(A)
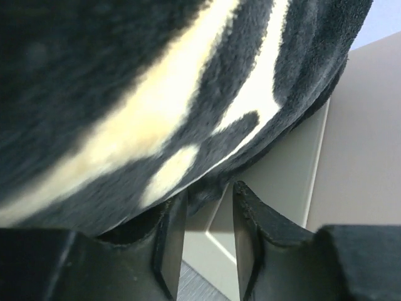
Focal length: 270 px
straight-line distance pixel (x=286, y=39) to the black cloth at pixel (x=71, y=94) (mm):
68
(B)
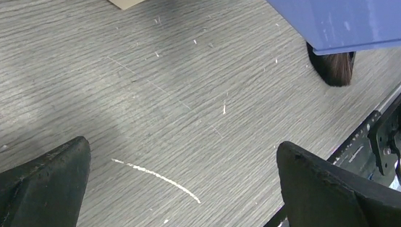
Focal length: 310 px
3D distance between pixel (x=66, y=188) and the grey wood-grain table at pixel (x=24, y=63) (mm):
78
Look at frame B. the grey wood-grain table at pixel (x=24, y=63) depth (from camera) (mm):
156
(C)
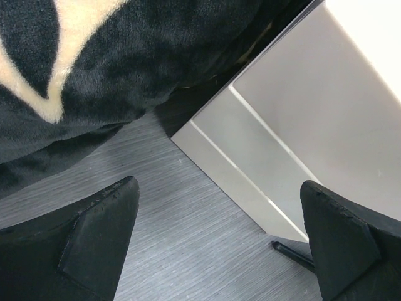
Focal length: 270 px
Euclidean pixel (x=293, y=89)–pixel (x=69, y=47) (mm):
118
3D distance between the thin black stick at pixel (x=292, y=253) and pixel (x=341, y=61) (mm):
294
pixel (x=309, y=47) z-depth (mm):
109
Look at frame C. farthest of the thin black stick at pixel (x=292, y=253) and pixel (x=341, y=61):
thin black stick at pixel (x=292, y=253)
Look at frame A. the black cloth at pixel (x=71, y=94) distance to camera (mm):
43
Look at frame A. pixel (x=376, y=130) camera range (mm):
189
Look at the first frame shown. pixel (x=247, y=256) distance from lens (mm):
81
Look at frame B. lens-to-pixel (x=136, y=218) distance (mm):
200
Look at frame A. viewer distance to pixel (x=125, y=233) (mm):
73
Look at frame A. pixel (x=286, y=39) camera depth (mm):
84
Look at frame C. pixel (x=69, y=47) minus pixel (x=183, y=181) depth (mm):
-165
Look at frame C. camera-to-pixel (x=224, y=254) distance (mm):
312
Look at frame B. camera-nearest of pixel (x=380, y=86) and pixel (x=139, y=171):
pixel (x=139, y=171)
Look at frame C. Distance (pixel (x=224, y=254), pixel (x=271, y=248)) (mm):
65
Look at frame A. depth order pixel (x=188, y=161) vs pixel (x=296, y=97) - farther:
pixel (x=296, y=97)
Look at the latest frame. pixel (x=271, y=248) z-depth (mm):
334
